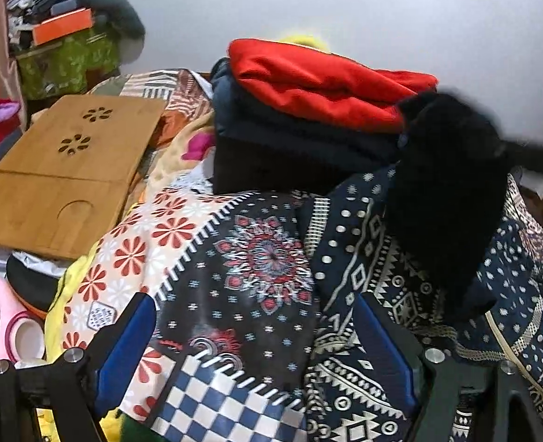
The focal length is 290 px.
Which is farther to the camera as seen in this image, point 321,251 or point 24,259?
point 24,259

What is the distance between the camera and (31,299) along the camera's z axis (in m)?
0.299

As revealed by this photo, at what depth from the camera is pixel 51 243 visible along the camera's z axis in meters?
0.339

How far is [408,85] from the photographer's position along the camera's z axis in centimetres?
27.6

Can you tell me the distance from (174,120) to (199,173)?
420 mm

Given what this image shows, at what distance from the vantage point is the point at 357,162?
330mm

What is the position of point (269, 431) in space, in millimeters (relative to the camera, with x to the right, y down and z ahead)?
(1, 147, 162)

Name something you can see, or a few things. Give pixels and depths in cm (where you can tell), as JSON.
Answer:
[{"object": "navy hoodie", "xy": [300, 123]}, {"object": "wooden lap tray", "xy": [66, 171], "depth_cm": 42.8}, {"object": "patchwork bed cover", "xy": [234, 256], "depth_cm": 25.8}, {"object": "raised sleeve", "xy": [445, 199]}]

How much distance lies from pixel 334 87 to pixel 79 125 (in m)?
0.575

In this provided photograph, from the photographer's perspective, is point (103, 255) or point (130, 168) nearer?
point (103, 255)

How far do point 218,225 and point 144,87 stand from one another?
0.772 m

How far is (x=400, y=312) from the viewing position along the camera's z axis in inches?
9.20

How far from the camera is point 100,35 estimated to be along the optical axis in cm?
98.9

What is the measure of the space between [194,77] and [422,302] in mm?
884

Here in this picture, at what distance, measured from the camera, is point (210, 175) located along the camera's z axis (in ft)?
1.336

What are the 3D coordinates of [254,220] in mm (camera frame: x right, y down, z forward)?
(-18, -1, 292)

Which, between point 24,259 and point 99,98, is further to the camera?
point 99,98

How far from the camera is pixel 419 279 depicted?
24.8 centimetres
